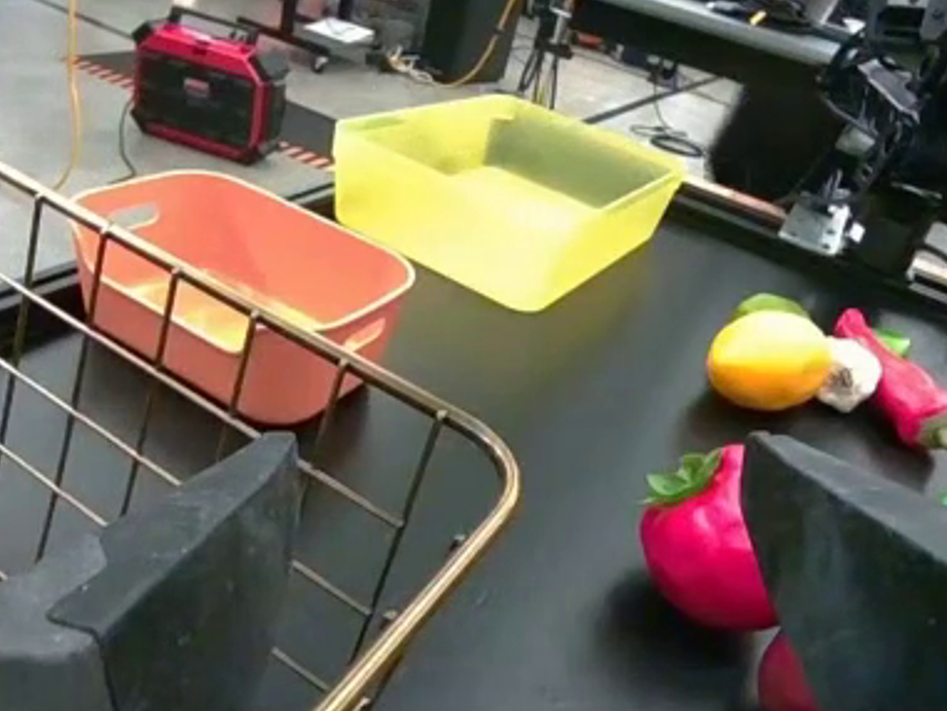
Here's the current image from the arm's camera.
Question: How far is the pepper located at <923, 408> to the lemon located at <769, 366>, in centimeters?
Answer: Close to 10.1cm.

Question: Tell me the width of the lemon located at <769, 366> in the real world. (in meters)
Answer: It's about 0.066m across.

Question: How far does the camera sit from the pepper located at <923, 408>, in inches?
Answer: 18.1in.

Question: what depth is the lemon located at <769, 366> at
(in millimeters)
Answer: Looks like 442mm.

